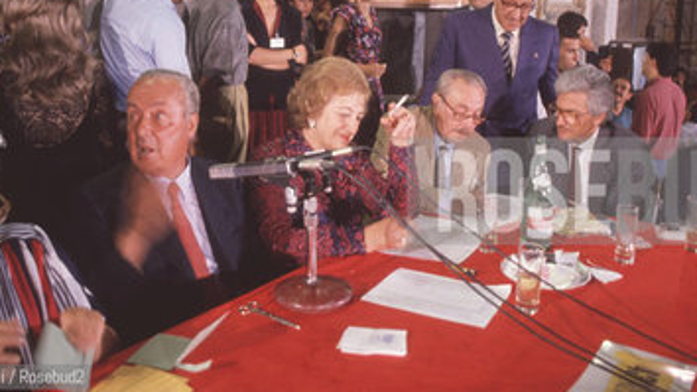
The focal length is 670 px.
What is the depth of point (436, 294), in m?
1.649
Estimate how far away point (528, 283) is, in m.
1.641
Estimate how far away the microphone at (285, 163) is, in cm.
151.3
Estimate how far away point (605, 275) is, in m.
1.854
